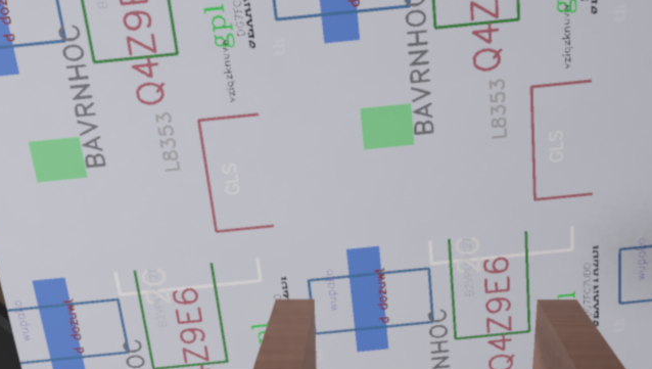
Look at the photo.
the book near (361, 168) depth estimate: 18.4 cm
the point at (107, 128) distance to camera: 18.3 cm
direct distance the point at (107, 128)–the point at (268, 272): 6.0 cm
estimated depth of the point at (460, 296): 19.3 cm
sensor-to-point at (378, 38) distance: 17.6 cm
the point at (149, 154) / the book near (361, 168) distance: 5.9 cm
